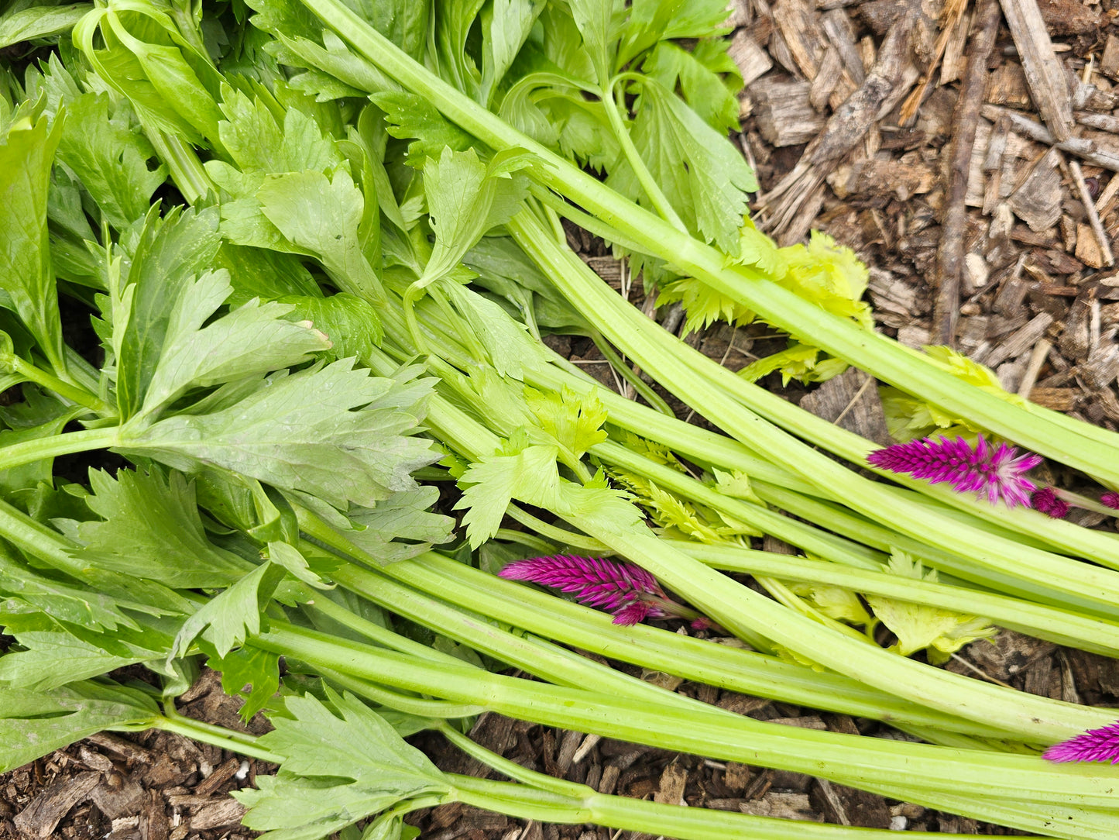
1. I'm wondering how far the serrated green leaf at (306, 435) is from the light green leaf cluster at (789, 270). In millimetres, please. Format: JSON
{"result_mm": 176}
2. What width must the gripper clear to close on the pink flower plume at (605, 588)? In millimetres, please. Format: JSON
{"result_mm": 17}
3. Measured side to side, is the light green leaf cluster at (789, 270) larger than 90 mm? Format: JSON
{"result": false}
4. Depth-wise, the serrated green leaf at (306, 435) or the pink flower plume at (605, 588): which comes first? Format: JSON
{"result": "serrated green leaf"}
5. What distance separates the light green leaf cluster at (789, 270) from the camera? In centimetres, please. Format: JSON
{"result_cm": 32.6}
